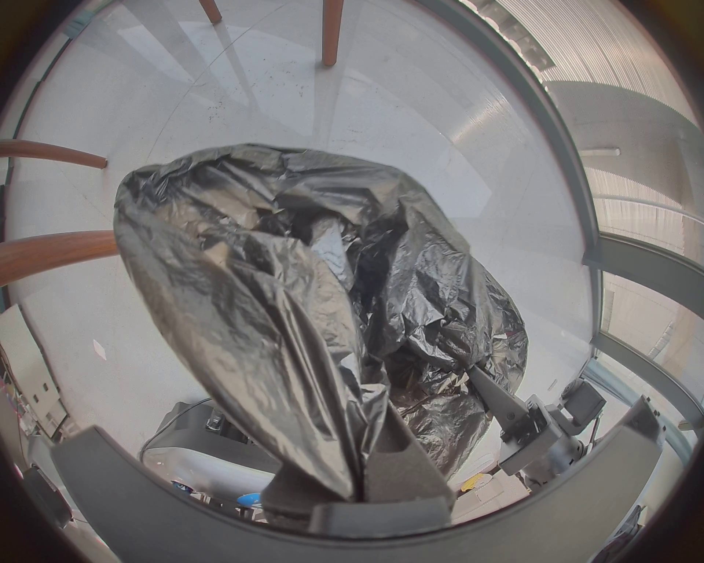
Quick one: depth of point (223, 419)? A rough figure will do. 326 mm.
